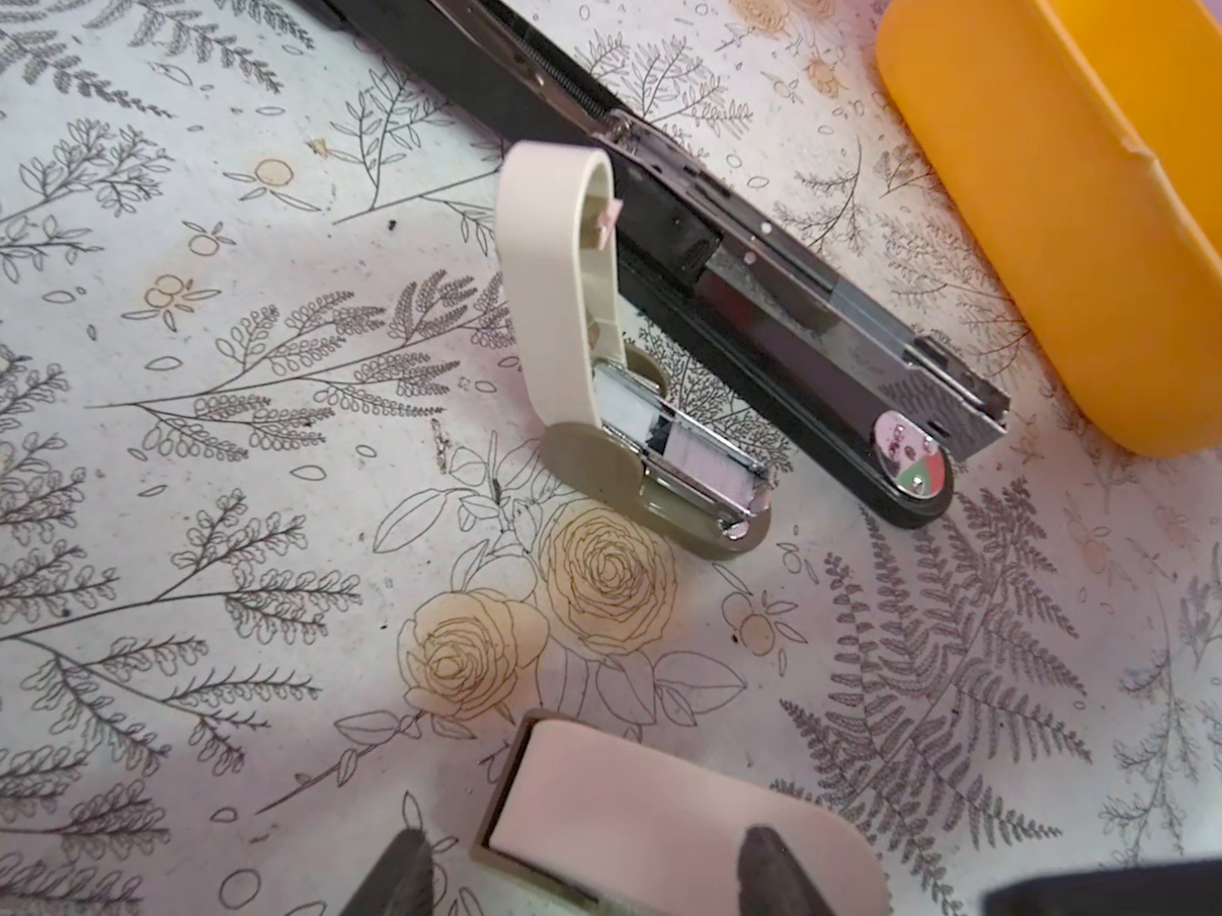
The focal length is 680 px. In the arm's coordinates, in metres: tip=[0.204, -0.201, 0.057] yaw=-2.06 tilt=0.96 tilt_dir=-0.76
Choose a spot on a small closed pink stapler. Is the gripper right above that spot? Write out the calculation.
Small closed pink stapler: at (625, 838)
Spot straight below the gripper: (533, 860)
Gap right in the picture ≈ 0.014 m
Gap up in the picture ≈ 0.003 m
Picture right, in the arm's axes = (cos(yaw), sin(yaw)) = (cos(-2.06), sin(-2.06)) = (-0.470, -0.883)
Picture up, in the arm's axes = (-sin(yaw), cos(yaw)) = (0.883, -0.470)
Move = gap right · picture right + gap up · picture up = 0.014 · (-0.470, -0.883) + 0.003 · (0.883, -0.470) = (-0.004, -0.014) m
Target = tip + move = (0.204, -0.201) + (-0.004, -0.014) = (0.200, -0.215) m
Length of the move = √((-0.004)² + (-0.014)²) = 0.015 m
Lined up (within 0.02 m)? 0.015 < 0.02, so yes
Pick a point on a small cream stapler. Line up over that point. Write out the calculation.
Small cream stapler: at (571, 289)
Spot straight below the gripper: (533, 860)
Gap right in the picture ≈ -0.006 m (measured parallel to the ground, though from here the point appears right of the landing spot)
Gap up in the picture ≈ 0.085 m
Picture right, in the arm's axes = (cos(yaw), sin(yaw)) = (cos(-2.06), sin(-2.06)) = (-0.470, -0.883)
Picture up, in the arm's axes = (-sin(yaw), cos(yaw)) = (0.883, -0.470)
Move = gap right · picture right + gap up · picture up = -0.006 · (-0.470, -0.883) + 0.085 · (0.883, -0.470) = (0.078, -0.035) m
Target = tip + move = (0.204, -0.201) + (0.078, -0.035) = (0.282, -0.236) m
Length of the move = √(0.078² + (-0.035)²) = 0.085 m
Lined up before the move (within 0.02 m)? 0.085 ≥ 0.02, so no
